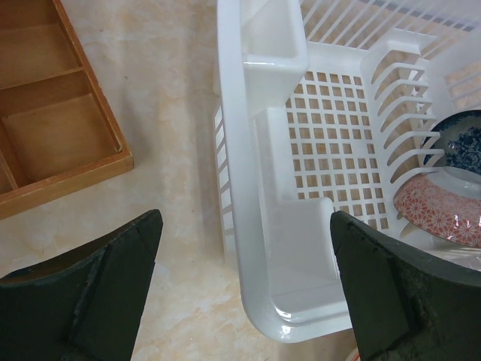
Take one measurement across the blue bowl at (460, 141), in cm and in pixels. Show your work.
Physical size ≈ 6.2 cm
Opposite edges: (456, 114), (456, 167)
Apparent size = 167 - 114 = 53 px
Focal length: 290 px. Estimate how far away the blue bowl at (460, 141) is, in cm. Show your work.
Distance = focal length × physical size / apparent size = 290 × 6.2 / 53 = 33.9 cm
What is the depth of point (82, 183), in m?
0.252
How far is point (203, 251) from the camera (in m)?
0.299
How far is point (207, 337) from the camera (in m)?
0.285
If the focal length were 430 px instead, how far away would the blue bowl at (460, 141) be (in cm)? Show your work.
Distance = focal length × physical size / apparent size = 430 × 6.2 / 53 = 50.3 cm
